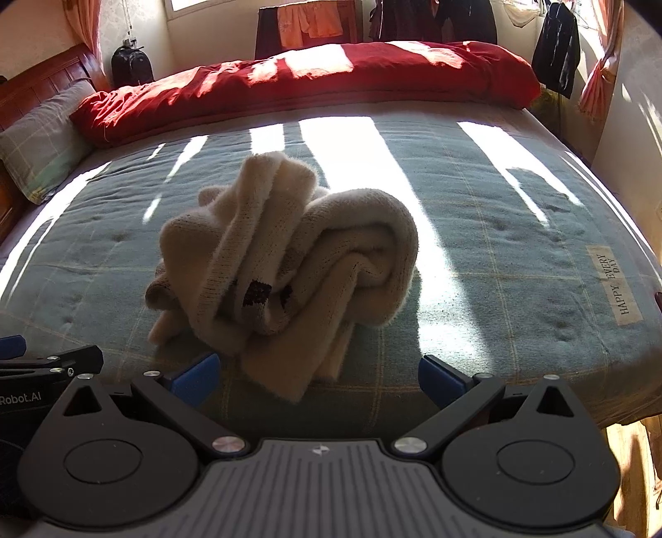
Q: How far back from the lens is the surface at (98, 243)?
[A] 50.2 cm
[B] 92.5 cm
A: A
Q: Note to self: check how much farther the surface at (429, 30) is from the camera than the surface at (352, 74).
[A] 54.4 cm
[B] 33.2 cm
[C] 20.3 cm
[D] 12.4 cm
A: A
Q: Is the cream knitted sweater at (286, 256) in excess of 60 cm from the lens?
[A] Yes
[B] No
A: B
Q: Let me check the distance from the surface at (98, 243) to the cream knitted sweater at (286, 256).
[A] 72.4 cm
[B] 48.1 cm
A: B
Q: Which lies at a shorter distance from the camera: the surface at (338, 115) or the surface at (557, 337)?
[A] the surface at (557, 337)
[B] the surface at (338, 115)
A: A
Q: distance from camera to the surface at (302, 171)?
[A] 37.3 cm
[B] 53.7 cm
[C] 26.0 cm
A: C
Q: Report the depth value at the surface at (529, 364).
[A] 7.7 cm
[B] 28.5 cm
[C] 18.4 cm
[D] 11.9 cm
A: B
